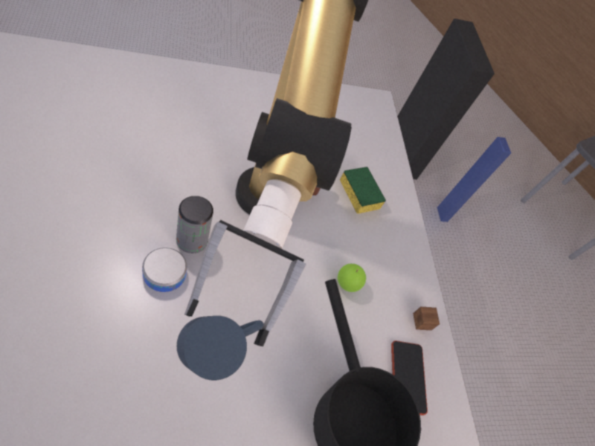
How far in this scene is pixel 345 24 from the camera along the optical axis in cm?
68.3

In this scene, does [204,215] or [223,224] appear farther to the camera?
[204,215]

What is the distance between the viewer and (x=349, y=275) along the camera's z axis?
101.4 cm

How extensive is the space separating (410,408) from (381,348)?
0.15m

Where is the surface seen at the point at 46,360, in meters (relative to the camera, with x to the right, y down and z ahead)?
(-0.431, 0.237, 0.832)

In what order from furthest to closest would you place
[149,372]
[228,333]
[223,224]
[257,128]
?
[257,128] → [149,372] → [223,224] → [228,333]

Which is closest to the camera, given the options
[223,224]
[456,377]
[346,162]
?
[223,224]

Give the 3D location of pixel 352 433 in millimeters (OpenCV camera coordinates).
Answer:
(102, 387, 890)

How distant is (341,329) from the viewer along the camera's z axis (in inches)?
34.88

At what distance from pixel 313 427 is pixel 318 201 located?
1.677 feet

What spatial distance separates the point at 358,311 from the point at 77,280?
1.851 ft

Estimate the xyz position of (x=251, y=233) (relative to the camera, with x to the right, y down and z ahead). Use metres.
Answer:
(-0.060, 0.013, 0.630)

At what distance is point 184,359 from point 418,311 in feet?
2.04

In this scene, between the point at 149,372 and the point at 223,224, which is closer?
the point at 223,224

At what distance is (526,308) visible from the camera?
2273mm

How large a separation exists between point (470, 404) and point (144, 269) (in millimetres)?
1551

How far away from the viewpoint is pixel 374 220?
1.18 meters

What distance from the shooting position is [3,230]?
0.94 metres

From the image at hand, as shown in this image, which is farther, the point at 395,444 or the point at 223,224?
the point at 395,444

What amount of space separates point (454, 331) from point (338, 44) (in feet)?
5.65

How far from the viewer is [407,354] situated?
99.9 cm

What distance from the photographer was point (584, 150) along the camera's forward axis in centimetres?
228.2

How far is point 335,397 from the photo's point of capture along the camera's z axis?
919mm
